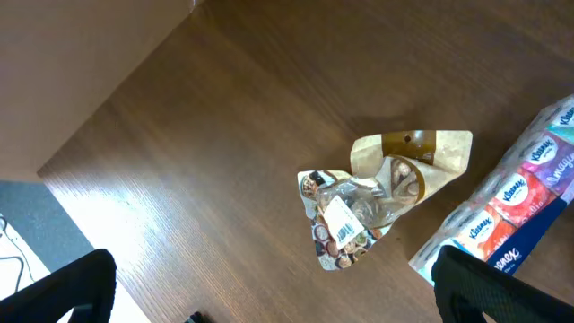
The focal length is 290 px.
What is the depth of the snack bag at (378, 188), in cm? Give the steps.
Physical span ≈ 20.5 cm
Edge pixels: (311, 226), (471, 136)
Span in pixels = √((471 - 311)² + (226 - 136)²) = 184 px
Depth = focal length · physical span / span in pixels = 290 · 20.5 / 184 = 32.3 cm
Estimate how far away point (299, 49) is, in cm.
45.1
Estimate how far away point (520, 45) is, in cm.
40.2
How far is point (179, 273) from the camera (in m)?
0.413
